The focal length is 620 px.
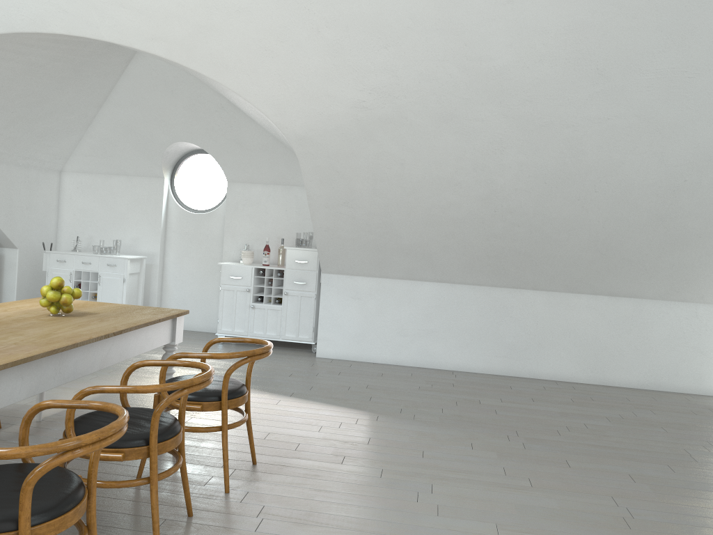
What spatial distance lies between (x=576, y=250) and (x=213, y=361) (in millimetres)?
3632

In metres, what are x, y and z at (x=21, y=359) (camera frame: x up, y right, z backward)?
(-0.42, -1.28, -2.35)

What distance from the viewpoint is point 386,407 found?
16.1ft

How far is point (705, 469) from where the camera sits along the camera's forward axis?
3.98 metres

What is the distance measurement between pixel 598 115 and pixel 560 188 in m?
0.80

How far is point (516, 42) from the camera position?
401 centimetres

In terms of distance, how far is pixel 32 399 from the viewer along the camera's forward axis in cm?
446

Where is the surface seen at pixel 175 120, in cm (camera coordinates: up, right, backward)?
(143, -202, -689)

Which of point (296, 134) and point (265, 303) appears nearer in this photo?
point (296, 134)

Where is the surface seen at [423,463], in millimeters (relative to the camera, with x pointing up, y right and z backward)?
(-1300, 407, -3740)

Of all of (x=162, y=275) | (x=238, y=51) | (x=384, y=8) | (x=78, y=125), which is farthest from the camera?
(x=162, y=275)

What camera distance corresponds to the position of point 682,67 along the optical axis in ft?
13.1

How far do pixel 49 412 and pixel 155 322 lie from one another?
1.39 meters

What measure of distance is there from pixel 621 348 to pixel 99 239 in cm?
618

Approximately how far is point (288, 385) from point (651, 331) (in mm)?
3670

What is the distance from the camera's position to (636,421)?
5.00 meters

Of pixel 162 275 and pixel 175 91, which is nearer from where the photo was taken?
pixel 175 91

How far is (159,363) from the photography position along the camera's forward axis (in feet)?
9.46

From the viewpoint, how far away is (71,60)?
5.72 metres

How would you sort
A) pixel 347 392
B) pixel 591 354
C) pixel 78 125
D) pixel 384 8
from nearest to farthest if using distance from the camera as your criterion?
pixel 384 8
pixel 347 392
pixel 591 354
pixel 78 125

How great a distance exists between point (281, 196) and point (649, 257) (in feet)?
13.3

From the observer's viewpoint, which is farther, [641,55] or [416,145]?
[416,145]

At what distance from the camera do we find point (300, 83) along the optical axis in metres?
4.54
